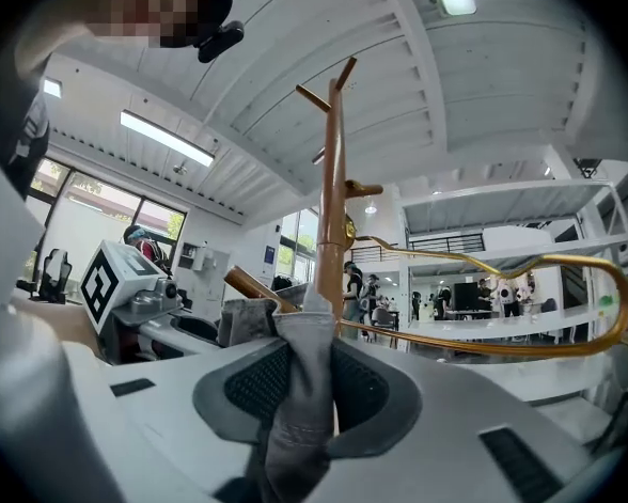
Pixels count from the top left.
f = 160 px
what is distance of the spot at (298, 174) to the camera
Looking through the camera, the spot at (298, 174) is about 7.4 feet away.
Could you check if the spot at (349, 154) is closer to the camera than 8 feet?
yep
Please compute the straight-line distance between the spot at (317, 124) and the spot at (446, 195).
The distance from the spot at (317, 124) to the spot at (446, 195) is 5.0 feet.
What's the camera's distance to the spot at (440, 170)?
The camera sees the spot at (440, 170) at a depth of 4.3 feet.
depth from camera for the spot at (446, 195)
The estimated depth of the spot at (446, 195) from the camera is 3.9 feet.
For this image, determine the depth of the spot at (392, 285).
Seen from the camera, the spot at (392, 285) lies at a depth of 17.0 feet.
